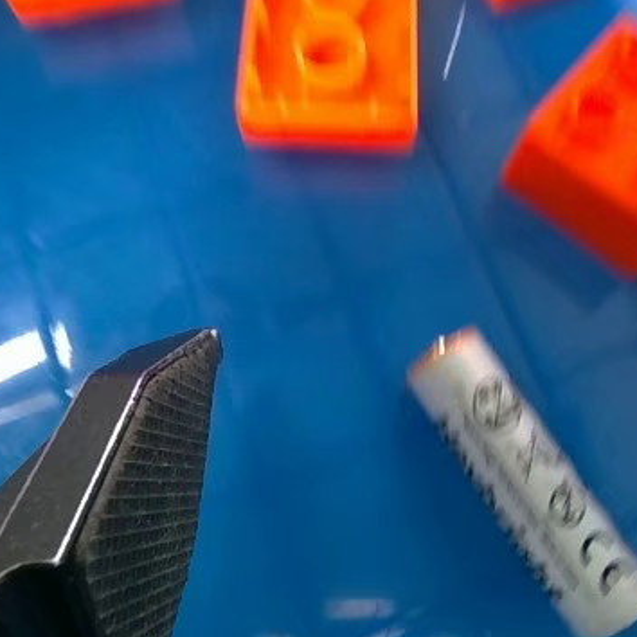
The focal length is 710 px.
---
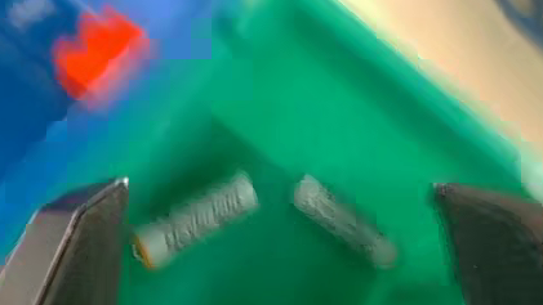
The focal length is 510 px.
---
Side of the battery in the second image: left.
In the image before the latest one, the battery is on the right.
